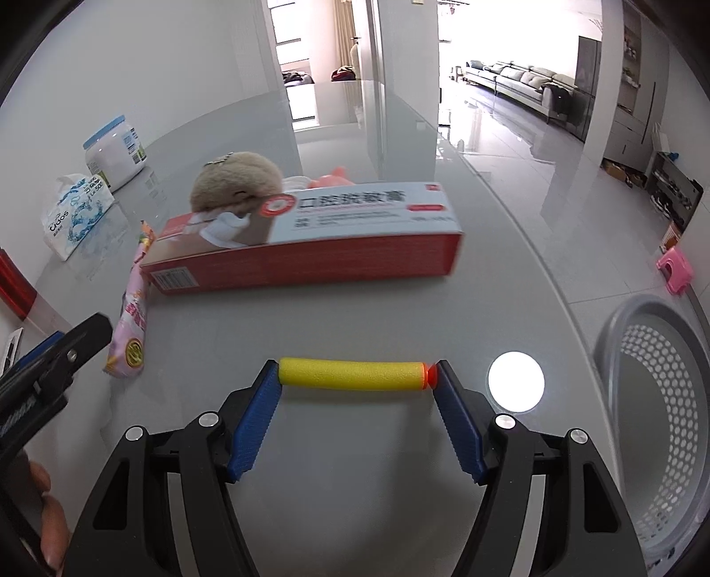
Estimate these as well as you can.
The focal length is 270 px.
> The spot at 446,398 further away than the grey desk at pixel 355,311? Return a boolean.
false
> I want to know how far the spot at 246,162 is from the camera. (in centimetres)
16.0 centimetres
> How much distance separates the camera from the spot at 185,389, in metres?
0.130 metres
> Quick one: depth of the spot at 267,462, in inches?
4.2 inches
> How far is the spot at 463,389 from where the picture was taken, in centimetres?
9.1 centimetres
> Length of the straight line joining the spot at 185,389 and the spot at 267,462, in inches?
2.6 inches
